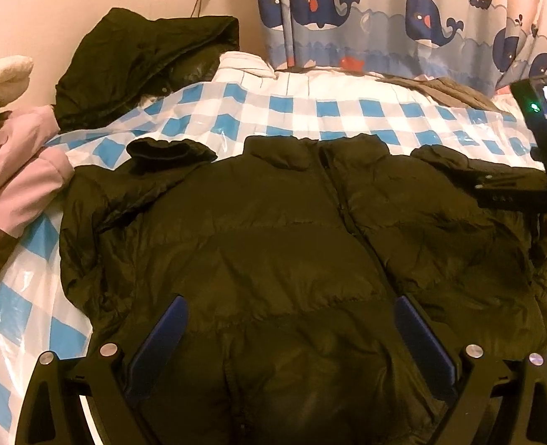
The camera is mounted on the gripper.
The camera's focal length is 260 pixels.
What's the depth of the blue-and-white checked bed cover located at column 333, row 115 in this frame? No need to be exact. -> The depth of the blue-and-white checked bed cover located at column 333, row 115 is 53 centimeters.
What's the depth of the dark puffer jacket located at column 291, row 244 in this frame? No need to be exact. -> The depth of the dark puffer jacket located at column 291, row 244 is 23 centimeters.
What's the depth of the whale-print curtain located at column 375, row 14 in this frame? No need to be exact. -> The depth of the whale-print curtain located at column 375, row 14 is 62 centimeters.
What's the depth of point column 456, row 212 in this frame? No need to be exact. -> The depth of point column 456, row 212 is 26 centimeters.
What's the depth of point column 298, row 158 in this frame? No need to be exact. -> The depth of point column 298, row 158 is 35 centimeters.
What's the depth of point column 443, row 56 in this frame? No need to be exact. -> The depth of point column 443, row 56 is 64 centimeters.
